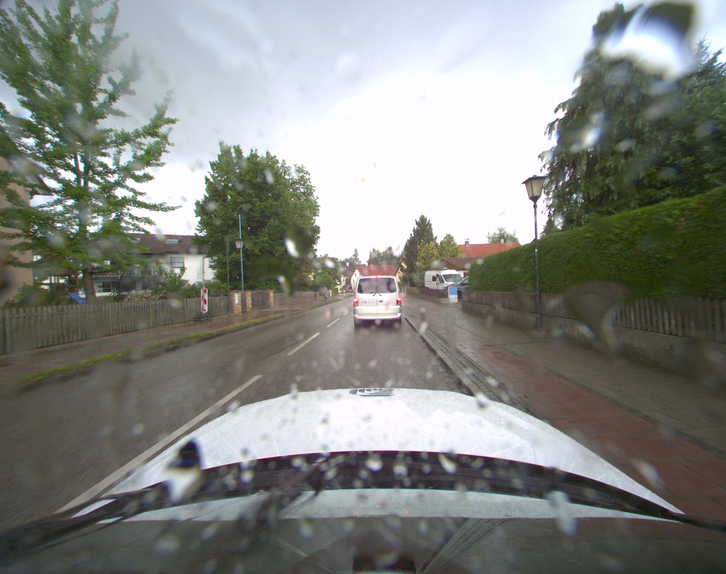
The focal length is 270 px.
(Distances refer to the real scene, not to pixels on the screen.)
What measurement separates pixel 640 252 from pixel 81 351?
11648 millimetres

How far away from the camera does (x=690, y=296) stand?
3.87 m

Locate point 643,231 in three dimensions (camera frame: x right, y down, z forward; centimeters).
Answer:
(453, -87, 447)

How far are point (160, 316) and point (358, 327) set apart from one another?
24.7 ft

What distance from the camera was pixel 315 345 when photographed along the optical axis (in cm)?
731

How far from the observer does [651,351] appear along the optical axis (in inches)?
173

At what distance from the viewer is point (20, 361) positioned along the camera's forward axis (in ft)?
18.9

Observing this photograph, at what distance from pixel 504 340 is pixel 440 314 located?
20.7 feet

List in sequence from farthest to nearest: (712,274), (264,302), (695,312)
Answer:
(264,302) > (695,312) > (712,274)

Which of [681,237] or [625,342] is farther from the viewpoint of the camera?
[625,342]

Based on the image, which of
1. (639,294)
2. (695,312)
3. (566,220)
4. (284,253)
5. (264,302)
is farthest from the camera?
(284,253)

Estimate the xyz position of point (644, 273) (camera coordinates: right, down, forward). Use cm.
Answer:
(454, -18, 445)

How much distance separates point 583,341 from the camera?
5.89 m

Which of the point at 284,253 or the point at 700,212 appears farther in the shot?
the point at 284,253

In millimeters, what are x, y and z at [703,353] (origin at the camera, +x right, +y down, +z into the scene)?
(4577, 913, 3709)

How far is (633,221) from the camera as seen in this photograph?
4703mm

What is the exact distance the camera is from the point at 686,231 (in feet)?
12.6

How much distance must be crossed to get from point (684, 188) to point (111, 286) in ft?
163

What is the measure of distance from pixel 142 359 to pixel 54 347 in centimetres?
299

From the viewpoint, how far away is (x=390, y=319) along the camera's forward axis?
9.92 m

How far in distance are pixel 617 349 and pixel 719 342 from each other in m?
1.53

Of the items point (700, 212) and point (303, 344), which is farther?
point (303, 344)

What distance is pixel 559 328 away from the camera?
668 cm
